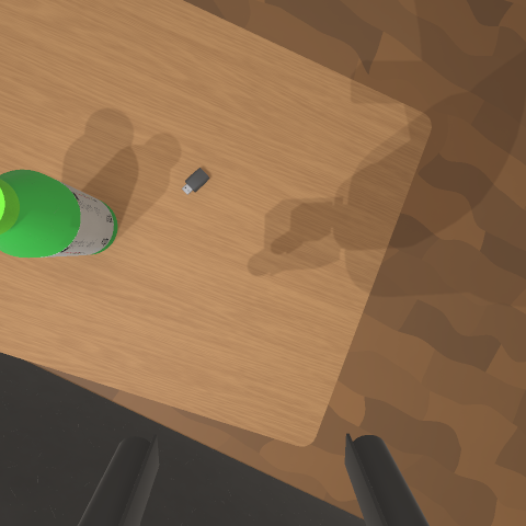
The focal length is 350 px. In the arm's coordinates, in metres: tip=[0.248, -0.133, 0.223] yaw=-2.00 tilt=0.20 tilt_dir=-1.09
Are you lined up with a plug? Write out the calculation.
Plug: at (195, 181)
Going straight down, the gripper lands at: (223, 327)
Error right in the image ~ -0.024 m
Error up in the image ~ 0.139 m
Image right, in the arm's axes = (cos(yaw), sin(yaw)) = (cos(-2.00), sin(-2.00)) = (-0.416, -0.909)
Image up, in the arm's axes = (-sin(yaw), cos(yaw)) = (0.909, -0.416)
Move = error right * image right + error up * image up = -0.024 * (-0.416, -0.909) + 0.139 * (0.909, -0.416) = (0.136, -0.036) m
Target = tip + move = (0.248, -0.133) + (0.136, -0.036) = (0.384, -0.169) m
Distance to move = sqrt(0.136**2 + (-0.036)**2) = 0.141 m
Lined up (within 0.02 m)? 0.141 >= 0.02, so no
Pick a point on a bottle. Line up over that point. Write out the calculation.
Bottle: at (25, 214)
Going straight down, the gripper lands at: (223, 327)
Error right in the image ~ -0.109 m
Error up in the image ~ 0.095 m
Image right, in the arm's axes = (cos(yaw), sin(yaw)) = (cos(-2.00), sin(-2.00)) = (-0.416, -0.909)
Image up, in the arm's axes = (-sin(yaw), cos(yaw)) = (0.909, -0.416)
Move = error right * image right + error up * image up = -0.109 * (-0.416, -0.909) + 0.095 * (0.909, -0.416) = (0.132, 0.060) m
Target = tip + move = (0.248, -0.133) + (0.132, 0.060) = (0.380, -0.073) m
Distance to move = sqrt(0.132**2 + 0.060**2) = 0.145 m
Already lined up (within 0.02 m)? 0.145 >= 0.02, so no
